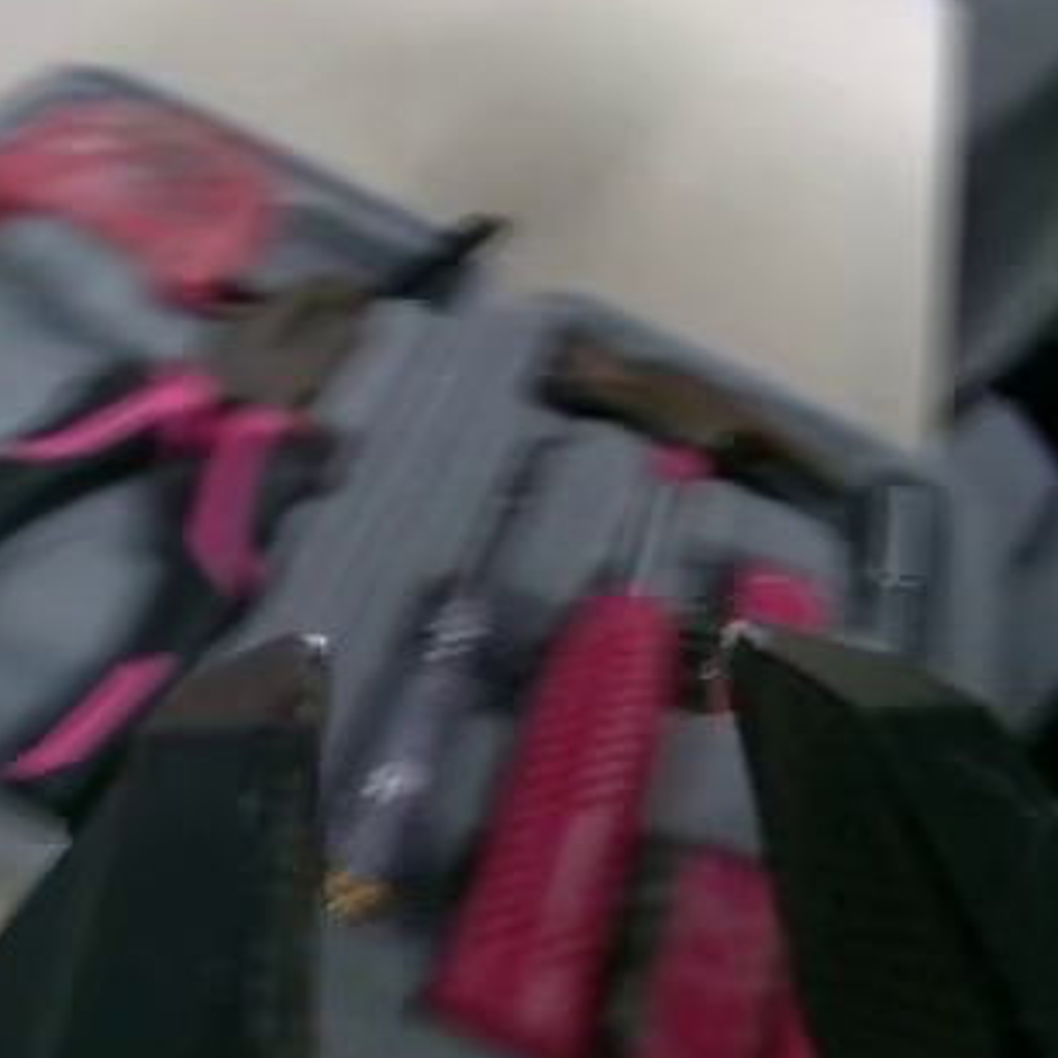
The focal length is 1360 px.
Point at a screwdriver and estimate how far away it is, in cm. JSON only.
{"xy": [535, 921], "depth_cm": 20.0}
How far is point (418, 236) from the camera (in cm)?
33.8
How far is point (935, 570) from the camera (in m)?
0.305
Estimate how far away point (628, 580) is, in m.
0.265
